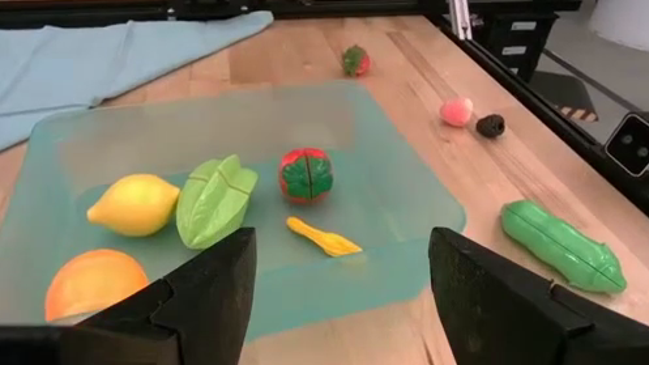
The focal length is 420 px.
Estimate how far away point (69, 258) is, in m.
0.289
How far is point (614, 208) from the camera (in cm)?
34.7
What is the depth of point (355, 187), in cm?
35.8
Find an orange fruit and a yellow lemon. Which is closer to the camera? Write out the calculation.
Orange fruit: at (101, 278), depth ≈ 21.8 cm
Yellow lemon: at (133, 208), depth ≈ 28.6 cm
Comparison: 21.8 < 28.6
Closer to the camera: orange fruit
